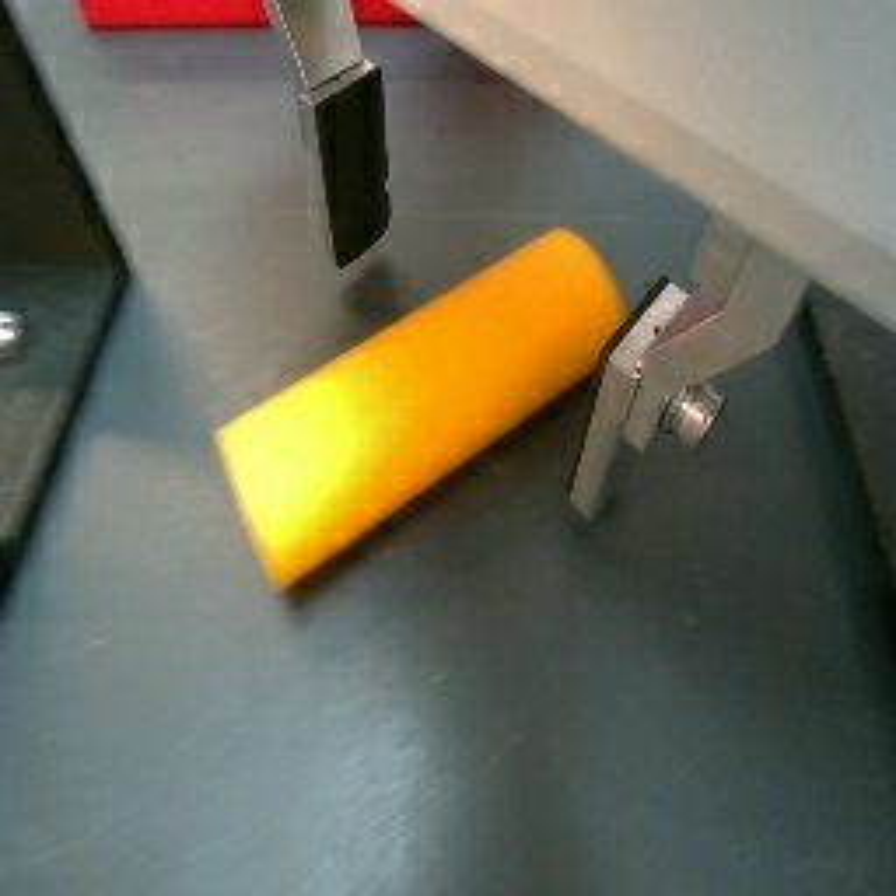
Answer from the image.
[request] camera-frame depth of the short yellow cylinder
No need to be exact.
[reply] 118 mm from the camera.
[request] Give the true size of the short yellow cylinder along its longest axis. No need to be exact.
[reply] Roughly 98 mm at its longest.
